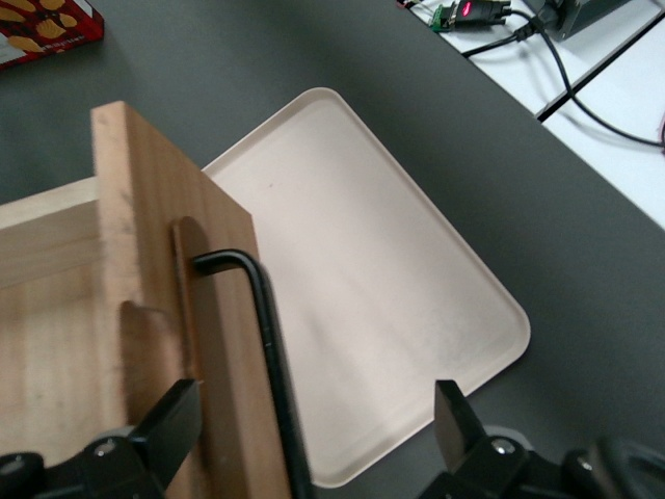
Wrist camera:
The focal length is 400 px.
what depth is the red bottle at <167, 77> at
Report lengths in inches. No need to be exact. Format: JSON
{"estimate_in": null}
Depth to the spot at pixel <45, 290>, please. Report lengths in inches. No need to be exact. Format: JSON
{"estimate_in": 12}
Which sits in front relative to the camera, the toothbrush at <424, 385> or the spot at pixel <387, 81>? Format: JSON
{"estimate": null}
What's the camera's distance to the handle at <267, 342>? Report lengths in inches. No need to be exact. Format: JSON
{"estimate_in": 6}
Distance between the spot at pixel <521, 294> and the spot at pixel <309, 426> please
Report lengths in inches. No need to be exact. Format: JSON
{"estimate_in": 10}
